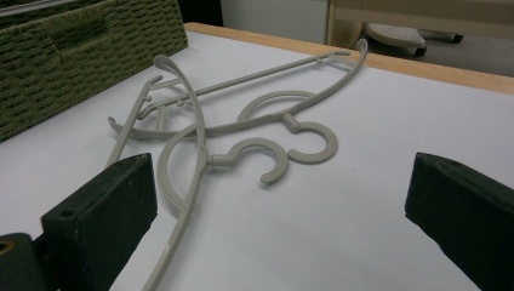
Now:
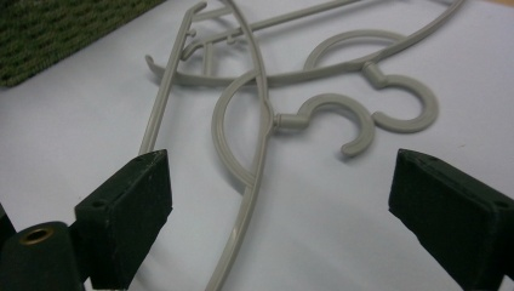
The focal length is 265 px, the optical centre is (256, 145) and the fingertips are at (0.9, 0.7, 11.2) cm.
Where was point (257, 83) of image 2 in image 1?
[197, 132]
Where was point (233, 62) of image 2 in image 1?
[182, 119]
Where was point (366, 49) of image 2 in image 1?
[286, 104]
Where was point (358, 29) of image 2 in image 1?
[281, 90]
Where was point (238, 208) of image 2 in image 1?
[172, 230]
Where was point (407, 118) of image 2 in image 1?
[314, 152]
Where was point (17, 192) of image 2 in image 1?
out of view
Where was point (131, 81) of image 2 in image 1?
[94, 139]
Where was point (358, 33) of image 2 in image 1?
[281, 93]
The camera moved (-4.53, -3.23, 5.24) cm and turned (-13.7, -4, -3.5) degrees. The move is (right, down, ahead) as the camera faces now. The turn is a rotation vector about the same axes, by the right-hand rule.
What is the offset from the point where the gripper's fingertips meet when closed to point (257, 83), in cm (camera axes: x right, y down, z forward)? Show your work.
Same point in image 1: (197, 132)
Lens distortion: small
Corrected for the turn = (197, 132) rotated by (13.7, 4, 3.5) degrees = (217, 64)
Parallax in x = 217 - 257 = -40 px
Pixels from centre = 217 - 256 = -39 px
Depth = (focal length * move right - pixels from centre * move ahead) / parallax = (265 * (-4.53) - (-39) * 5.24) / (-40) = (-1200.45 - (-204.36)) / (-40) = -996.09 / (-40) = 24.9 cm
Right of the camera = (x - centre x) * depth / focal length = (257 - 256) * 24.9 / 265 = 0.1 cm
Down from the camera = (y - centre y) * depth / focal length = (83 - 145) * 24.9 / 265 = -5.8 cm
From the fingertips = (right, down, depth) - fingertips = (0.1, -5.8, 24.9) - (0.9, 0.7, 11.2) = (-0.8, -6.5, 13.7) cm
If I closed now, would that point be between the fingertips? no
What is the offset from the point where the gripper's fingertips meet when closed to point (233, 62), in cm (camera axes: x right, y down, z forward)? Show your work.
Same point in image 1: (182, 119)
Lens distortion: small
Corrected for the turn = (182, 119) rotated by (13.7, 4, 3.5) degrees = (202, 49)
Parallax in x = 202 - 233 = -31 px
Pixels from centre = 202 - 256 = -54 px
Depth = (focal length * move right - pixels from centre * move ahead) / parallax = (265 * (-4.53) - (-54) * 5.24) / (-31) = (-1200.45 - (-282.96)) / (-31) = -917.49 / (-31) = 29.6 cm
Right of the camera = (x - centre x) * depth / focal length = (233 - 256) * 29.6 / 265 = -2.6 cm
Down from the camera = (y - centre y) * depth / focal length = (62 - 145) * 29.6 / 265 = -9.3 cm
From the fingertips = (right, down, depth) - fingertips = (-2.6, -9.3, 29.6) - (0.9, 0.7, 11.2) = (-3.5, -10.0, 18.4) cm
If I closed now, would that point be between the fingertips? no
